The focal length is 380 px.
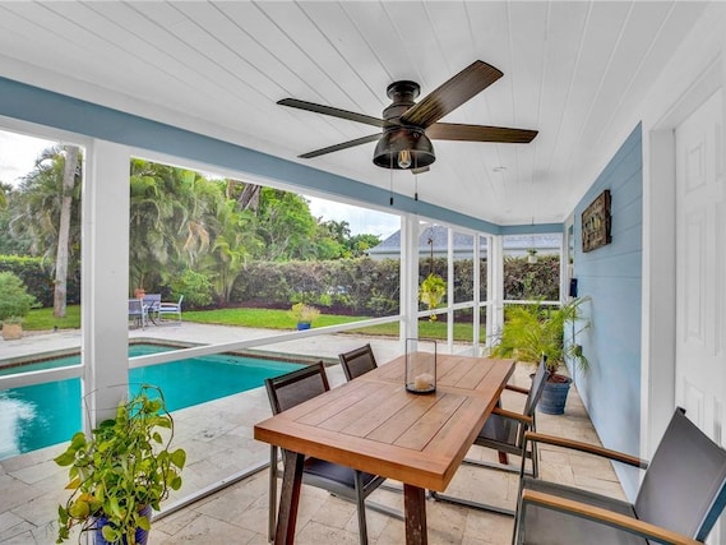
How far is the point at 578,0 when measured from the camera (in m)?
1.35

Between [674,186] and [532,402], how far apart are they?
141 cm

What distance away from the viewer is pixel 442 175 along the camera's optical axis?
389cm

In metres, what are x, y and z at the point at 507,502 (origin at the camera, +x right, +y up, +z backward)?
(0.92, -1.47, -2.47)

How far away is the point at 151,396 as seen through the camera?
2.56 metres

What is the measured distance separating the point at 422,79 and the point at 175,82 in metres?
1.28

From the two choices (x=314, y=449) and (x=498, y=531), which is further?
(x=498, y=531)

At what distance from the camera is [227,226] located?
3.03 m

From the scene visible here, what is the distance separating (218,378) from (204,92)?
224 cm

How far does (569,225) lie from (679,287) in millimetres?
4502

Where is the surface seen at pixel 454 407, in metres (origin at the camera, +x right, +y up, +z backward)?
(0.49, -0.73, -2.07)

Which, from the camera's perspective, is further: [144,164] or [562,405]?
[562,405]

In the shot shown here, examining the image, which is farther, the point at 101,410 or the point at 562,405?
the point at 562,405

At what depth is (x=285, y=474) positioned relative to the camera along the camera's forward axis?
6.19ft

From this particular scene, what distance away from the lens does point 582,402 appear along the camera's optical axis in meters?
4.48

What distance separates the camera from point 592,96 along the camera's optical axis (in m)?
2.14

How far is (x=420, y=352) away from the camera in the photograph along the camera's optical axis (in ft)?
11.1

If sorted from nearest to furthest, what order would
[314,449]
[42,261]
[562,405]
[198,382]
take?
[314,449] → [42,261] → [198,382] → [562,405]

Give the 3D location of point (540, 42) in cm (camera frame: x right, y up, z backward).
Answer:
(74, 96, -161)

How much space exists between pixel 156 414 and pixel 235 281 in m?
1.34

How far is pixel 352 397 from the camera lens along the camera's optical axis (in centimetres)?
225

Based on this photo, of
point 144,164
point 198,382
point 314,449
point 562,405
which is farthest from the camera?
point 562,405

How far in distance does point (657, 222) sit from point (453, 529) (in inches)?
79.0
